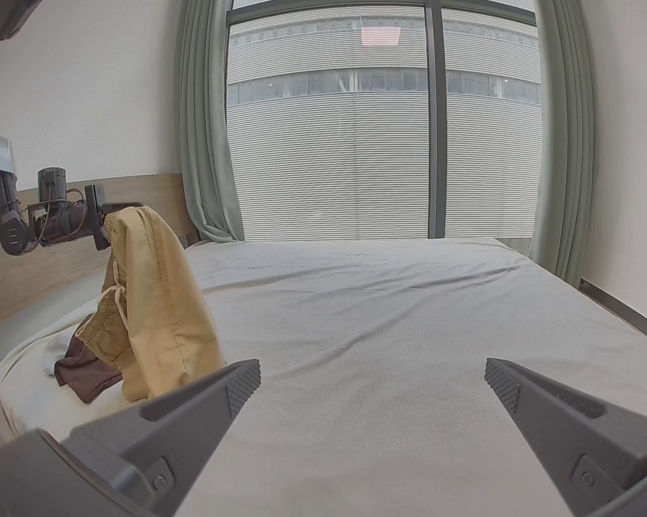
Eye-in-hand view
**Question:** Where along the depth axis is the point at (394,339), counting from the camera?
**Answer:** about 0.558 metres

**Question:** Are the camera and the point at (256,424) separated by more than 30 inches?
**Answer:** no

